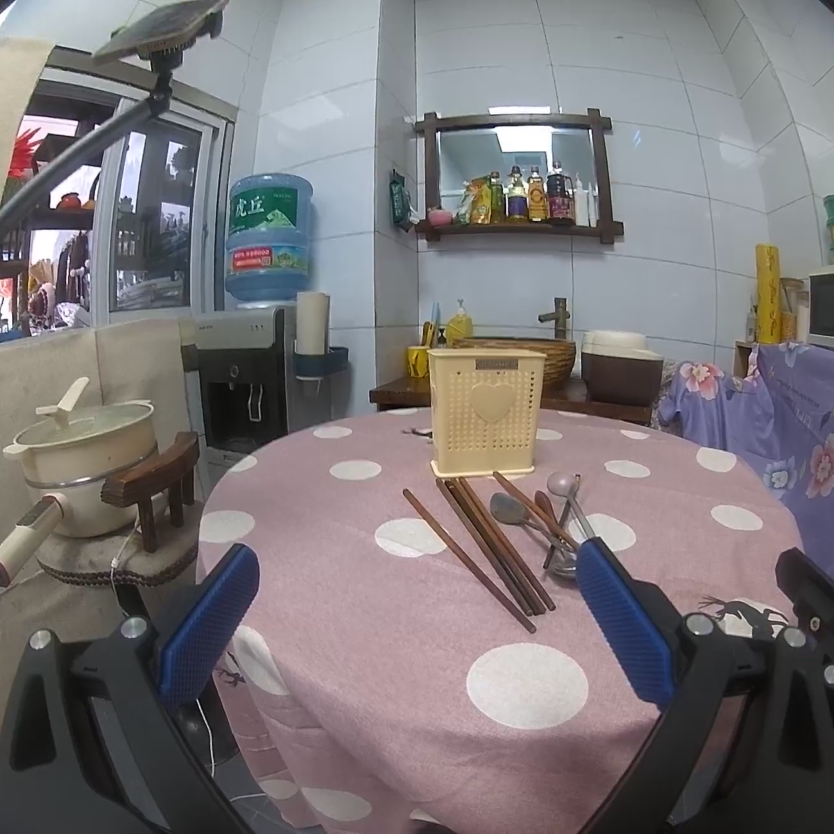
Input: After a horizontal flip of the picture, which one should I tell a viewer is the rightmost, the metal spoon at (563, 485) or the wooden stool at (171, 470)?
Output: the wooden stool
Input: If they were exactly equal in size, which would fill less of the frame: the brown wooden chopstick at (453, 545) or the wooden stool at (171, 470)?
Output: the wooden stool
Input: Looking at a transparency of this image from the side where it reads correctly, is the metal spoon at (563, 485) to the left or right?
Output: right
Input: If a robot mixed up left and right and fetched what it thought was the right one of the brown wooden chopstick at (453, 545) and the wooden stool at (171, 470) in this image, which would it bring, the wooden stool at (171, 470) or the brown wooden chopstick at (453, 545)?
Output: the wooden stool
